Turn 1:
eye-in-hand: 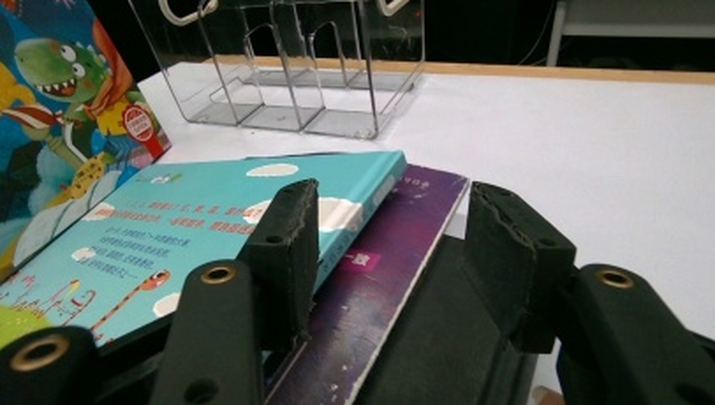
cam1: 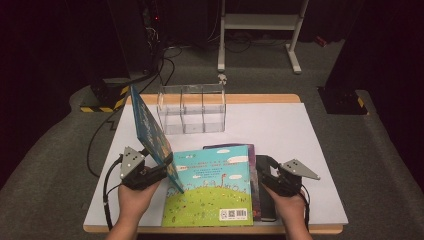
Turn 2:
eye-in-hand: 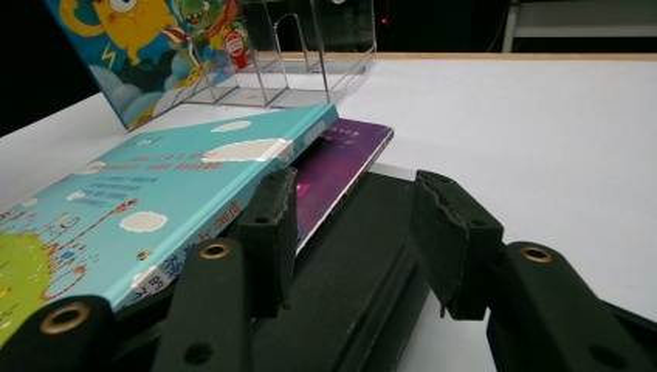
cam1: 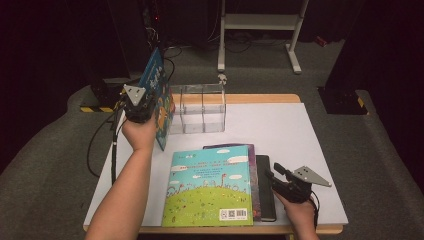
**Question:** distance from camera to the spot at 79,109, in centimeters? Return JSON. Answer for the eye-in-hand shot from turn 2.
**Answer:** {"estimate_cm": 48.8}

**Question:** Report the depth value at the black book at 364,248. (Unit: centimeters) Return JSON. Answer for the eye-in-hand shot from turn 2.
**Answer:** {"estimate_cm": 15.2}

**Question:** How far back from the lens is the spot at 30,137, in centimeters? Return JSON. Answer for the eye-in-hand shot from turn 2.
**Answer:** {"estimate_cm": 43.3}

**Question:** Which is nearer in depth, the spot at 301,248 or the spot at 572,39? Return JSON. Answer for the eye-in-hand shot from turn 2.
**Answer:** {"estimate": "spot at 301,248"}

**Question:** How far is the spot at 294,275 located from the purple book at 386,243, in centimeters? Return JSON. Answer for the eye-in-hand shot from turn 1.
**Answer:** {"estimate_cm": 10.6}

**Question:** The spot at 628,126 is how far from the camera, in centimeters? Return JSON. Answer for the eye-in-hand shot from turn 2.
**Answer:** {"estimate_cm": 25.1}

